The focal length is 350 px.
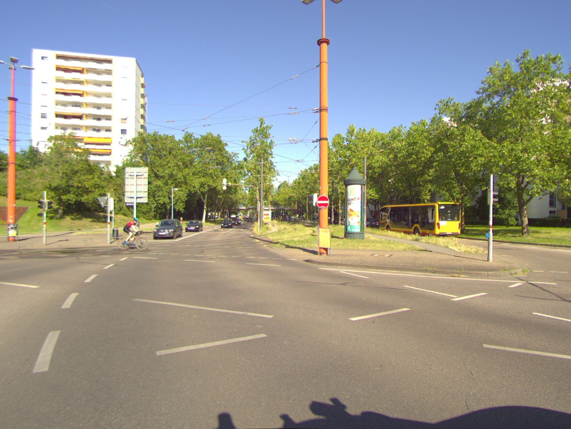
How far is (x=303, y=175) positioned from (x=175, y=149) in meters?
28.1

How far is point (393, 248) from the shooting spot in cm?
1811

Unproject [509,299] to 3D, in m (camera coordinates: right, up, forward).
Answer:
(4.69, -1.71, 7.37)

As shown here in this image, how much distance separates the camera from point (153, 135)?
75.4 metres

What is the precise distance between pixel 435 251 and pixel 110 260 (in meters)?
14.3

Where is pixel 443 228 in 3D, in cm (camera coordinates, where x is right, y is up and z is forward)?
(1425, -120, 3184)

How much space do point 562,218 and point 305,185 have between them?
45.8m

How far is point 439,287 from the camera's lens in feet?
27.9

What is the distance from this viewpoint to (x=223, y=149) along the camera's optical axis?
76.5m

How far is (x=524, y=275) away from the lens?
35.1 ft

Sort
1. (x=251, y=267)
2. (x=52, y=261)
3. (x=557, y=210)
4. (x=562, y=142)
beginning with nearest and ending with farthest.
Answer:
1. (x=251, y=267)
2. (x=52, y=261)
3. (x=562, y=142)
4. (x=557, y=210)

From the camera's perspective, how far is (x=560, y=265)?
42.0 feet

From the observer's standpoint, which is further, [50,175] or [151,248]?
[50,175]

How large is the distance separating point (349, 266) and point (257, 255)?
4649 millimetres

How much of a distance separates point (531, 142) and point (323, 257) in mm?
23240

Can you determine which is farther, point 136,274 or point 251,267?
point 251,267

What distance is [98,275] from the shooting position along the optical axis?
9.50 meters

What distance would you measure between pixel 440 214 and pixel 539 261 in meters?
18.7

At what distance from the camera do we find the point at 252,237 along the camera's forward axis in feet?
93.3

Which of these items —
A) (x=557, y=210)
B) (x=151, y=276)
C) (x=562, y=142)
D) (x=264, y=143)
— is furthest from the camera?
(x=557, y=210)

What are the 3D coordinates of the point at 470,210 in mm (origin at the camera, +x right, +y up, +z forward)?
(33166, 658, 63256)

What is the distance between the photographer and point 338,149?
53627 mm

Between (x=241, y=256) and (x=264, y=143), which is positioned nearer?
(x=241, y=256)
